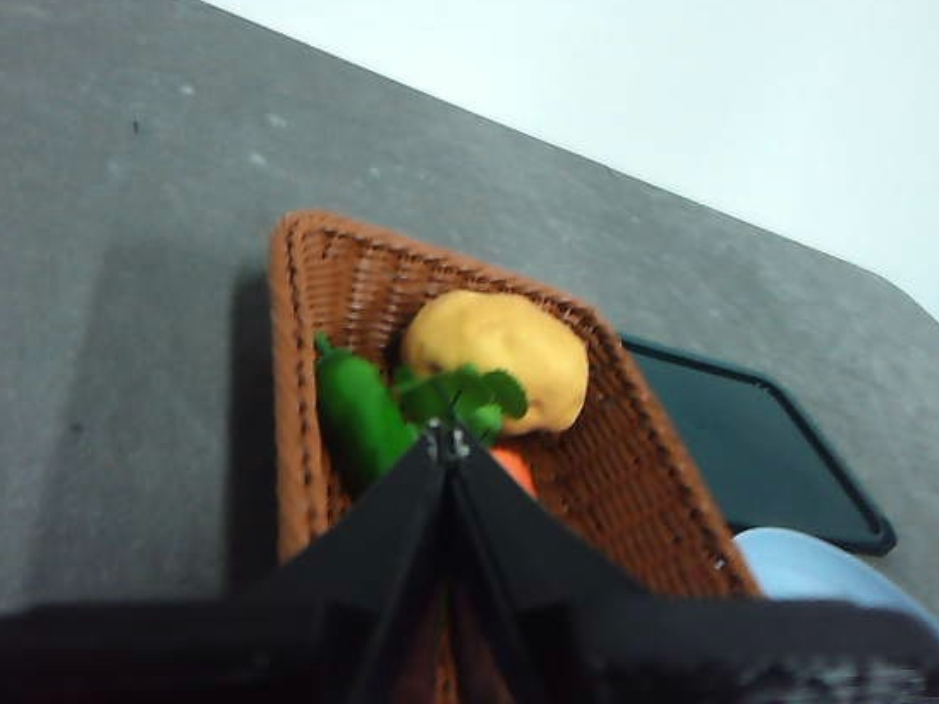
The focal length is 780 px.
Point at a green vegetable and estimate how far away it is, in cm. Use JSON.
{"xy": [357, 411], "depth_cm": 30.4}
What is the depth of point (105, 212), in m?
0.396
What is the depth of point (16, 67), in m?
0.464
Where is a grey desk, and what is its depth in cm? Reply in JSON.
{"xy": [74, 224], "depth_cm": 37.8}
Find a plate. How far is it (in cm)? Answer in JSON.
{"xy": [823, 567], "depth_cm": 43.0}
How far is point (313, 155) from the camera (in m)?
0.564
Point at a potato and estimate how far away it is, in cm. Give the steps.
Location: (496, 359)
Endpoints: (424, 305), (580, 411)
Size in pixels = √((580 − 424)² + (411 − 305)²) = 189 px
Actual size ≈ 9.0 cm
Depth = focal length × actual size / size in pixels = 780 × 9.0 / 189 = 37.1 cm
